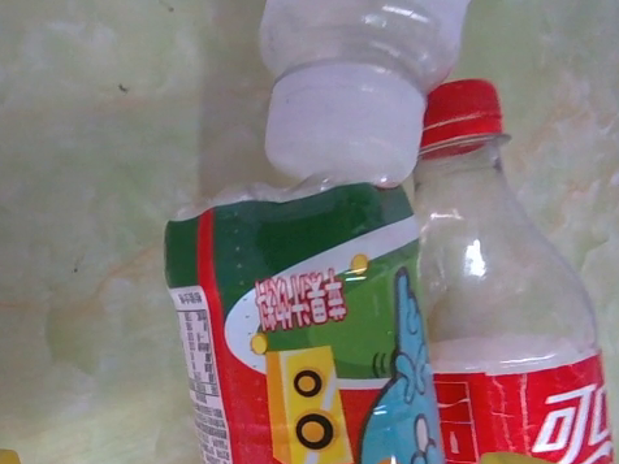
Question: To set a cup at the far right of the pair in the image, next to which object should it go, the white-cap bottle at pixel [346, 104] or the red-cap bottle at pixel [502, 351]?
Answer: the red-cap bottle

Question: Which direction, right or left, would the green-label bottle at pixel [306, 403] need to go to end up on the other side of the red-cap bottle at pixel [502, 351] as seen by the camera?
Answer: right

